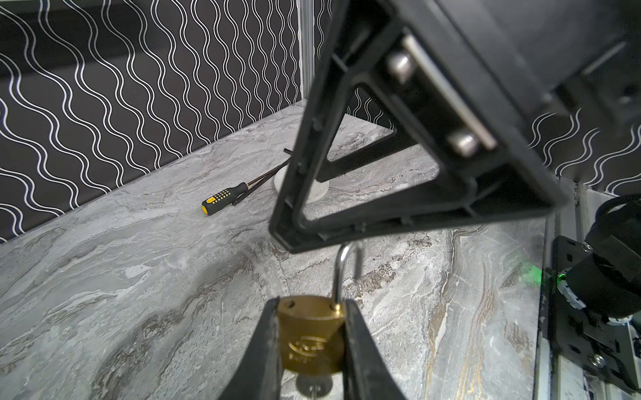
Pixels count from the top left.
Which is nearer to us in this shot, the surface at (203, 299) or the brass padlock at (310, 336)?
the brass padlock at (310, 336)
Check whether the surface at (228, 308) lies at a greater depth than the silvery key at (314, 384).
yes
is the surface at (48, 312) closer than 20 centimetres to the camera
no
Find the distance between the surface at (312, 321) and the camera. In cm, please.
7.8 centimetres
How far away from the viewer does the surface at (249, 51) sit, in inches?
25.0 inches
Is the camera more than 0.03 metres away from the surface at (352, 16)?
yes
